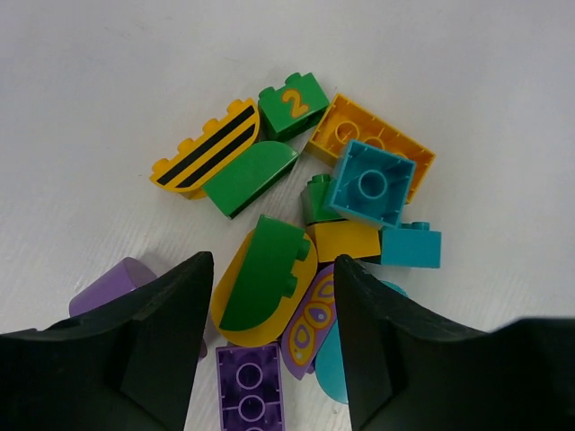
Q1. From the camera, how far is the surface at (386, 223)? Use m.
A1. 0.152 m.

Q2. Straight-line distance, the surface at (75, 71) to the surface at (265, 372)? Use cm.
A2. 19.1 cm.

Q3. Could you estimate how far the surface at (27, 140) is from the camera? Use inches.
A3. 7.4 in.

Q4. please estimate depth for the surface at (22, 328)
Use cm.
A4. 18.2 cm.

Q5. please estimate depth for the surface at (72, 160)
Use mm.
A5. 189 mm.

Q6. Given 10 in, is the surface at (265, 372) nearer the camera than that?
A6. Yes.

